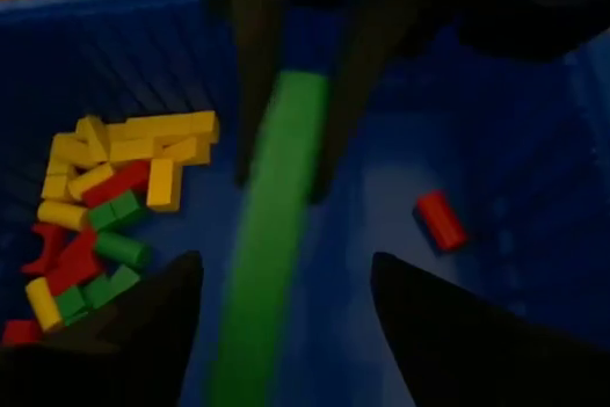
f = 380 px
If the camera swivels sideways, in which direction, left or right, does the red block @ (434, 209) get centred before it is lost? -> right
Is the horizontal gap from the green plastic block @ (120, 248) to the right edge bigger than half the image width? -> yes
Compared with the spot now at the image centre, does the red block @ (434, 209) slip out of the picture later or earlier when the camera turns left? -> earlier
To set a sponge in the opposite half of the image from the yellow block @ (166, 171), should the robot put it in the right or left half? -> right
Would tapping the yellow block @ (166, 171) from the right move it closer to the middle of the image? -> no
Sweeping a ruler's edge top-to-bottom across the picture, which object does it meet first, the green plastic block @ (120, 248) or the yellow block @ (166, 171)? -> the yellow block
